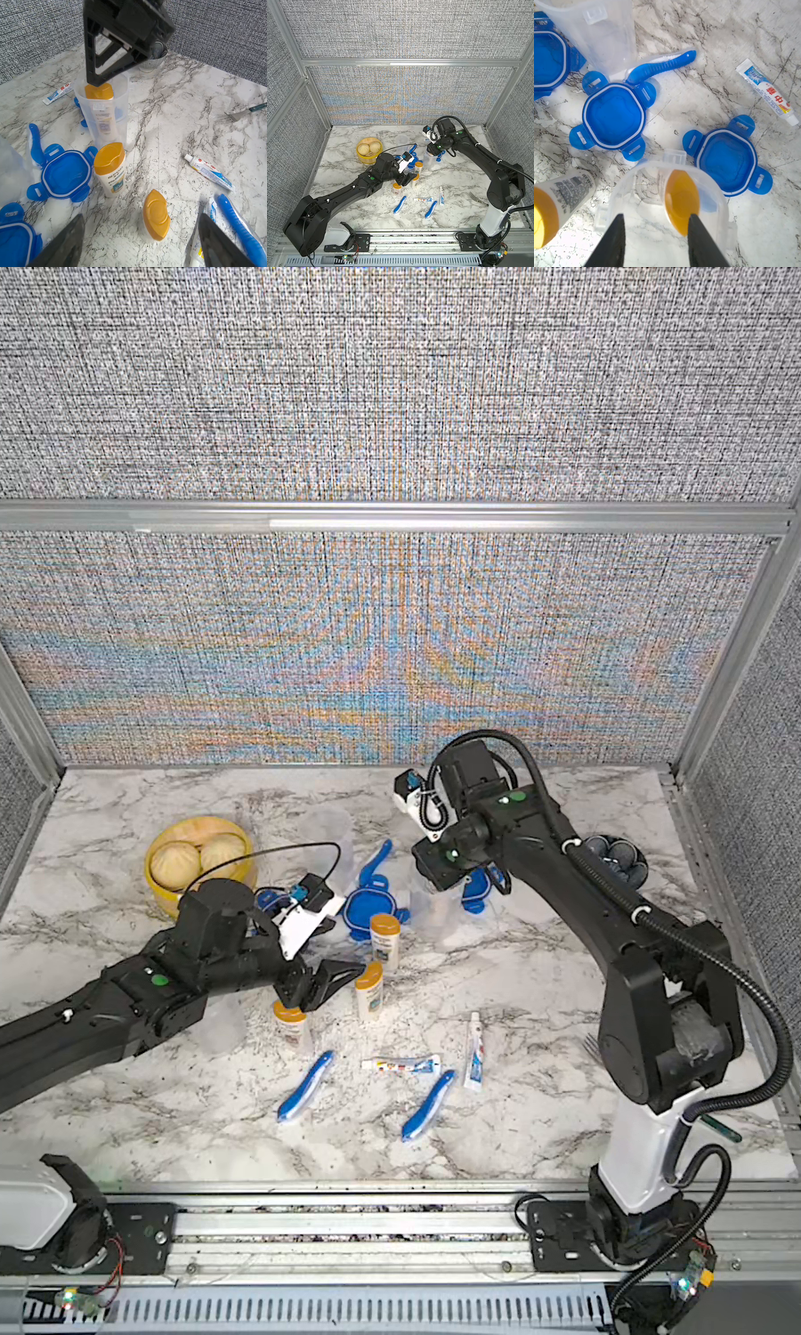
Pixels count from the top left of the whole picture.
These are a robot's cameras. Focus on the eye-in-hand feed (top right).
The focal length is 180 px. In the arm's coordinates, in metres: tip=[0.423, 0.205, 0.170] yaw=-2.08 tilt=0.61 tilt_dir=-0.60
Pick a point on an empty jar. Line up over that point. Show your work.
Empty jar: at (596, 9)
Going straight down, the gripper lands at: (651, 179)
Gap right in the image ≈ -0.043 m
Gap up in the image ≈ 0.127 m
Image right, in the arm's axes = (cos(yaw), sin(yaw)) = (cos(-2.08), sin(-2.08)) = (-0.487, -0.873)
Image up, in the arm's axes = (-sin(yaw), cos(yaw)) = (0.873, -0.487)
Move = gap right * image right + gap up * image up = -0.043 * (-0.487, -0.873) + 0.127 * (0.873, -0.487) = (0.132, -0.024) m
Target = tip + move = (0.423, 0.205) + (0.132, -0.024) = (0.555, 0.181) m
Length of the move = sqrt(0.132^2 + (-0.024)^2) = 0.134 m
Lined up to begin with (within 0.02 m)? 0.134 >= 0.02, so no
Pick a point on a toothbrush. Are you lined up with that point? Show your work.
Toothbrush: at (663, 63)
Going straight down, the gripper lands at: (651, 179)
Gap right in the image ≈ 0.015 m
Gap up in the image ≈ 0.150 m
Image right, in the arm's axes = (cos(yaw), sin(yaw)) = (cos(-2.08), sin(-2.08)) = (-0.487, -0.873)
Image up, in the arm's axes = (-sin(yaw), cos(yaw)) = (0.873, -0.487)
Move = gap right * image right + gap up * image up = 0.015 * (-0.487, -0.873) + 0.150 * (0.873, -0.487) = (0.124, -0.086) m
Target = tip + move = (0.423, 0.205) + (0.124, -0.086) = (0.547, 0.119) m
Length of the move = sqrt(0.124^2 + (-0.086)^2) = 0.151 m
Lined up (within 0.02 m)? 0.151 >= 0.02, so no
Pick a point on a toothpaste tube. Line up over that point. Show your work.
Toothpaste tube: at (767, 92)
Going straight down, the gripper lands at: (651, 179)
Gap right in the image ≈ 0.165 m
Gap up in the image ≈ 0.116 m
Image right, in the arm's axes = (cos(yaw), sin(yaw)) = (cos(-2.08), sin(-2.08)) = (-0.487, -0.873)
Image up, in the arm's axes = (-sin(yaw), cos(yaw)) = (0.873, -0.487)
Move = gap right * image right + gap up * image up = 0.165 * (-0.487, -0.873) + 0.116 * (0.873, -0.487) = (0.021, -0.201) m
Target = tip + move = (0.423, 0.205) + (0.021, -0.201) = (0.444, 0.004) m
Length of the move = sqrt(0.021^2 + (-0.201)^2) = 0.202 m
Lined up to begin with (within 0.02 m)? 0.202 >= 0.02, so no
